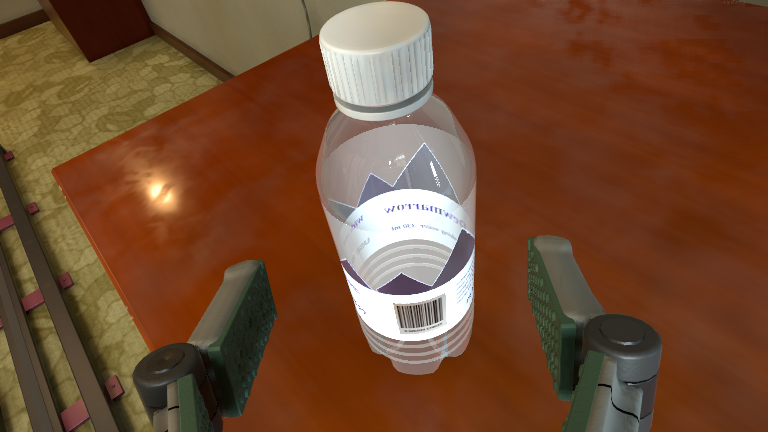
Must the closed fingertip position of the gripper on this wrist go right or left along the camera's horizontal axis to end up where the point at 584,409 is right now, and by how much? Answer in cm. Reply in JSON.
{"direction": "right", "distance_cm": 3.4}

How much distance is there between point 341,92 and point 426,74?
25mm

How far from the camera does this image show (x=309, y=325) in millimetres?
259

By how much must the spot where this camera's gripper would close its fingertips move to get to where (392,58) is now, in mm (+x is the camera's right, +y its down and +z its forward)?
(-2, -66, -38)

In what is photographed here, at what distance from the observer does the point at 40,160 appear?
1806 mm

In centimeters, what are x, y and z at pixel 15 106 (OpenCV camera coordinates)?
(-174.9, -52.0, 215.2)

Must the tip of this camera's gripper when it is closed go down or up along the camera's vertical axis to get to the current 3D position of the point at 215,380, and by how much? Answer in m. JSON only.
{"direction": "down", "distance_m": 0.019}

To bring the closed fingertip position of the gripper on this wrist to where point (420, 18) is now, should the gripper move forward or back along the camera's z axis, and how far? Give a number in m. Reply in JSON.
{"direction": "back", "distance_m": 0.031}

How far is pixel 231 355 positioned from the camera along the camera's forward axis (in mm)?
124

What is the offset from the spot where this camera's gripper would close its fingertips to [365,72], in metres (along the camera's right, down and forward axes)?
(-0.009, -0.063, -0.036)

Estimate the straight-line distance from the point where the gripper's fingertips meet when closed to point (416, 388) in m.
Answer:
0.09

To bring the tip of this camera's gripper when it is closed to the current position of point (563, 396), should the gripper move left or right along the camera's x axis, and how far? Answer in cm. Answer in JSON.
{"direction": "right", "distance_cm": 4.2}

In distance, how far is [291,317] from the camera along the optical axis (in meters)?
0.26

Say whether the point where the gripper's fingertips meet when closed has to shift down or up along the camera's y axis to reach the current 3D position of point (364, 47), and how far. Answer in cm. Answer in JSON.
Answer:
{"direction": "up", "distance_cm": 6.9}

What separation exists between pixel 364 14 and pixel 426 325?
0.12 meters

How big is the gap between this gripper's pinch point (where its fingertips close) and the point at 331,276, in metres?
0.13

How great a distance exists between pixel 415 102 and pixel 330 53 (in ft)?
0.09

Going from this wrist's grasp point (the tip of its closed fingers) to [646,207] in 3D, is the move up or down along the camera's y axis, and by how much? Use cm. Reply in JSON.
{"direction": "up", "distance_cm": 3.1}

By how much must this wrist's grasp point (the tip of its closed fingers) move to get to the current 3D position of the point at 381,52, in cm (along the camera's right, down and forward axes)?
(-0.4, -6.7, -4.0)

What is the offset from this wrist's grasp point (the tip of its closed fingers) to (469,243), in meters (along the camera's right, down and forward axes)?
(0.029, -0.015, 0.018)
